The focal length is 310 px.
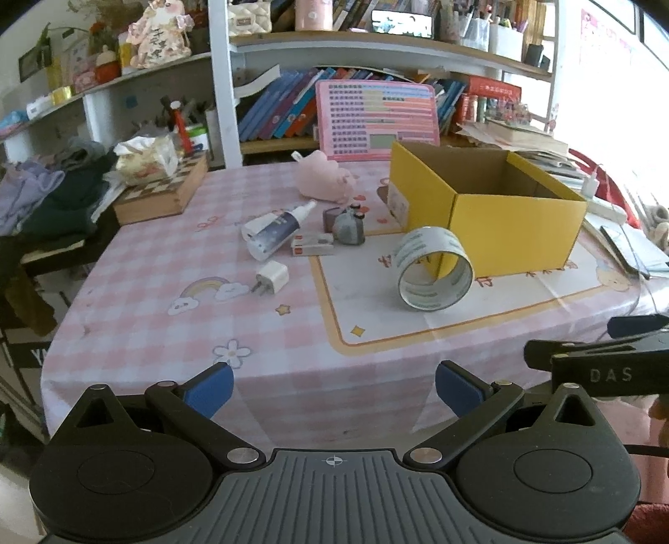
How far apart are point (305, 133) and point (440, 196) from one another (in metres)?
0.570

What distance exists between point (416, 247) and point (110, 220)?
0.575 meters

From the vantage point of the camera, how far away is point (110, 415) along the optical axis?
6.5 centimetres

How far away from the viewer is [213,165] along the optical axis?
0.739 metres

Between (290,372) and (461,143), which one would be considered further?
(461,143)

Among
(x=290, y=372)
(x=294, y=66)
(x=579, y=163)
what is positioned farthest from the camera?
(x=294, y=66)

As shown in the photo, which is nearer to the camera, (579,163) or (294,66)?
(579,163)

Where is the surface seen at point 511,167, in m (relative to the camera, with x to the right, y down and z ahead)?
(0.325, -0.226, 0.484)

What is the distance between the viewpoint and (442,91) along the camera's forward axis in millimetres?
729

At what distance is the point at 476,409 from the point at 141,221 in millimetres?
629

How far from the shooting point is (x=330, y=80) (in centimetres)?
65.5

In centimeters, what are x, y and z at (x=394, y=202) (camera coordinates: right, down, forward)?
(9.6, -14.2, 49.3)

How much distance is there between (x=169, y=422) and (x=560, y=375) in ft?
0.538

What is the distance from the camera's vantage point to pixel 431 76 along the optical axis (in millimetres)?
736

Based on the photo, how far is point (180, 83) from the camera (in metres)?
0.754

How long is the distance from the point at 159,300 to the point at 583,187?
898 mm

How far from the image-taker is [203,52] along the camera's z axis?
0.548 meters

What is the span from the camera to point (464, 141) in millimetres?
805

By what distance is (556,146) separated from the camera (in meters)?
0.634

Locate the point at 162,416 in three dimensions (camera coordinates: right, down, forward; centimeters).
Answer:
(-5.0, 3.6, 7.5)

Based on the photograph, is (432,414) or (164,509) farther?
(432,414)

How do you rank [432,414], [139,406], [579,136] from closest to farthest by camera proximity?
[139,406], [432,414], [579,136]

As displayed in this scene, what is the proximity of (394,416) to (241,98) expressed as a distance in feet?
2.656
